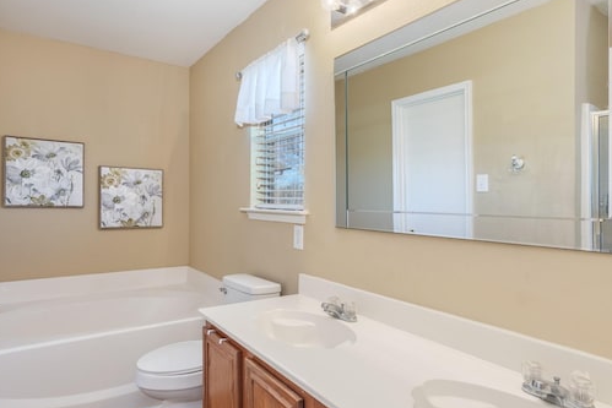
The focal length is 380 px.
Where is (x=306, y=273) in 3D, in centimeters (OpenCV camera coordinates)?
(0, 36, 195)

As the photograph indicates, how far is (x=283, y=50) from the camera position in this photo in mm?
2040

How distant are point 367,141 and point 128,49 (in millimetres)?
2352

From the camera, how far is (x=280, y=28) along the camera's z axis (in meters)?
2.16

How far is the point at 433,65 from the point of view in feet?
4.58

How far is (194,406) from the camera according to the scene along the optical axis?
1.96 metres

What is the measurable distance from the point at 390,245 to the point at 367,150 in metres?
0.42

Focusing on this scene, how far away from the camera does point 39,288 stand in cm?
273

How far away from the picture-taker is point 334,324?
153 centimetres

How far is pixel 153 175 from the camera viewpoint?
3.25 metres

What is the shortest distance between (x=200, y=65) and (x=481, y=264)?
9.19ft

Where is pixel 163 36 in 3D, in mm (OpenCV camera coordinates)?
(-1044, -1227, 2759)

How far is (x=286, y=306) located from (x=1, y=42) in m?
2.77

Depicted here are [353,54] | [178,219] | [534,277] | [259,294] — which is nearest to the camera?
[534,277]

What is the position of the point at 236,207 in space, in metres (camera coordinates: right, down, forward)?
(-0.49, 0.03, 2.63)

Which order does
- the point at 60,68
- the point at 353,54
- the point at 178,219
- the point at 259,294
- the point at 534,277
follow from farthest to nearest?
the point at 178,219 > the point at 60,68 > the point at 259,294 > the point at 353,54 > the point at 534,277

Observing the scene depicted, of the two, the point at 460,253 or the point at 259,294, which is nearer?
the point at 460,253

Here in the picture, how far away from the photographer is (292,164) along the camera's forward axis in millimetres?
2159

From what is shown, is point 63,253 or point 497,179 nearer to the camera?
point 497,179

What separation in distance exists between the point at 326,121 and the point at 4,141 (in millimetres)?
2370

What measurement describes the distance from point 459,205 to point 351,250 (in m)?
0.54

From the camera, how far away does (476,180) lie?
1254mm

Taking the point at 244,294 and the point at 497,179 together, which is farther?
the point at 244,294
